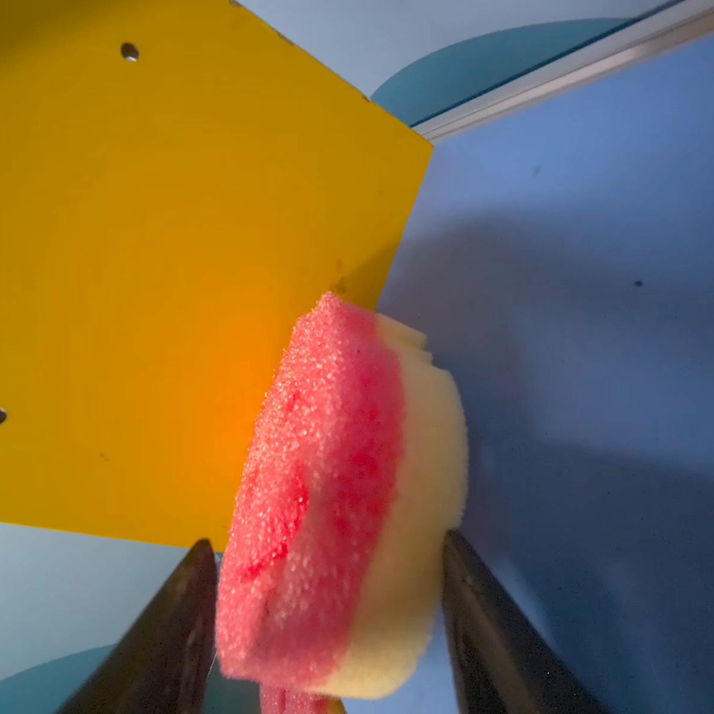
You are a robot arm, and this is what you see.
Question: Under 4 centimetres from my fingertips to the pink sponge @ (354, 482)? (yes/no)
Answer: Yes.

